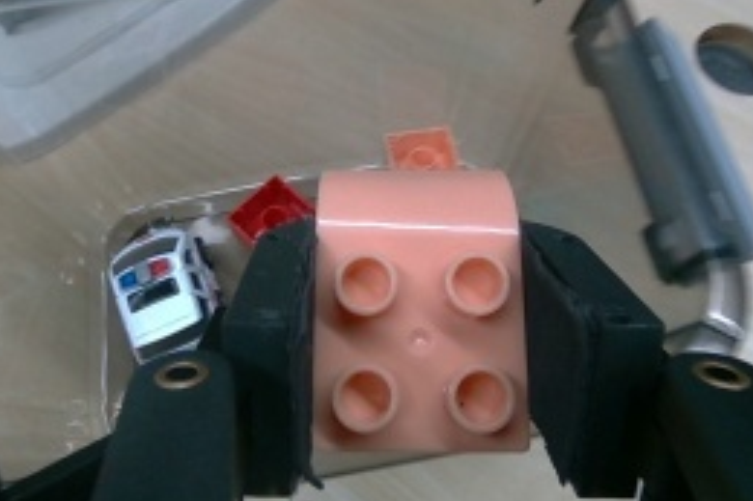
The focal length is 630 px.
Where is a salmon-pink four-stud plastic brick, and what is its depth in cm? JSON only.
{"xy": [418, 296], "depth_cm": 9.7}
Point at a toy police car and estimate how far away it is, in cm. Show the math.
Position in the image: (163, 279)
Opposite edges: (117, 304), (213, 272)
Size in the image = sqrt((213 - 117)**2 + (304 - 272)**2) = 101 px
Actual size ~ 4.2 cm
Distance from the camera = focal length * actual size / size in the image = 630 * 4.2 / 101 = 26.2 cm
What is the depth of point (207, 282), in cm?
27.3
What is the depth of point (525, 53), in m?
0.245
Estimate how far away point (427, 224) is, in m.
0.098
